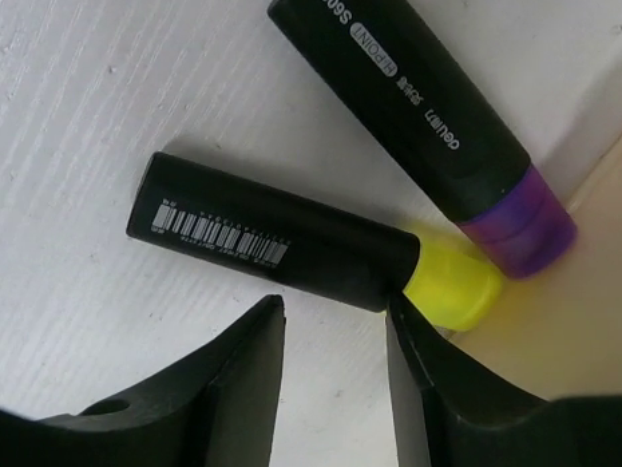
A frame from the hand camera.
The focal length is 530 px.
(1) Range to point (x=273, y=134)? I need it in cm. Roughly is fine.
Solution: Approximately 13 cm.
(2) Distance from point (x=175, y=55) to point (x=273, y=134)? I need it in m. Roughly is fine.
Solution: The distance is about 0.03 m.
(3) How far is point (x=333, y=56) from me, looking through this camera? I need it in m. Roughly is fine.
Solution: It's roughly 0.12 m from the lens.
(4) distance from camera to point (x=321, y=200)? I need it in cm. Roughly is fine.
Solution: 15 cm, roughly.
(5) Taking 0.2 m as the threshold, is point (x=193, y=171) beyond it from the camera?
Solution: Nope.
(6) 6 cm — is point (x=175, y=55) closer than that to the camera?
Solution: Nope.
